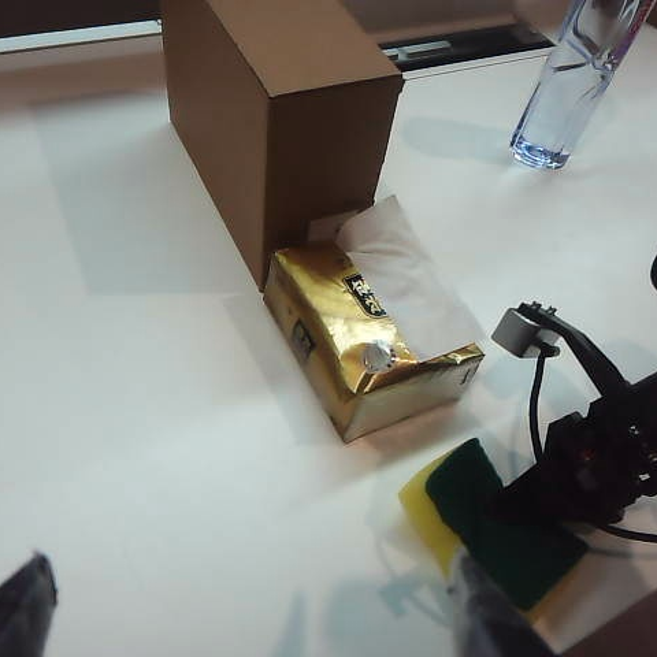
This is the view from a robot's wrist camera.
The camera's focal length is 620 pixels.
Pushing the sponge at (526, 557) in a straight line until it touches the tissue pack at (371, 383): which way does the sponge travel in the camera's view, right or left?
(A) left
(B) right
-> A
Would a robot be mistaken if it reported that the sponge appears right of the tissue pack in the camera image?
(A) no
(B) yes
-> A
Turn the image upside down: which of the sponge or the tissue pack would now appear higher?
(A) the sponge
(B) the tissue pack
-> A
